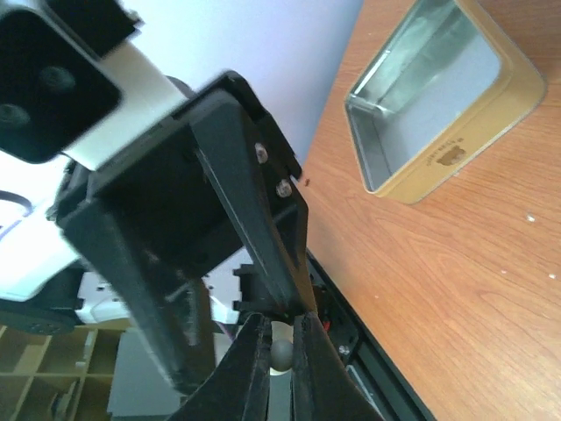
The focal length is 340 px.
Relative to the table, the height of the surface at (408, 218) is 0 millimetres.
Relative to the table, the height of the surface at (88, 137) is 315 millimetres.
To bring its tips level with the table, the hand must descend 249 millimetres.
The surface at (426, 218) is 0 millimetres above the table.
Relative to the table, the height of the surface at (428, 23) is 33 millimetres.
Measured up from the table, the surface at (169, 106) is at 290 millimetres.
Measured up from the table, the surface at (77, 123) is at 318 millimetres.
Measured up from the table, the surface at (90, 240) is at 306 millimetres.
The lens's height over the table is 293 millimetres.
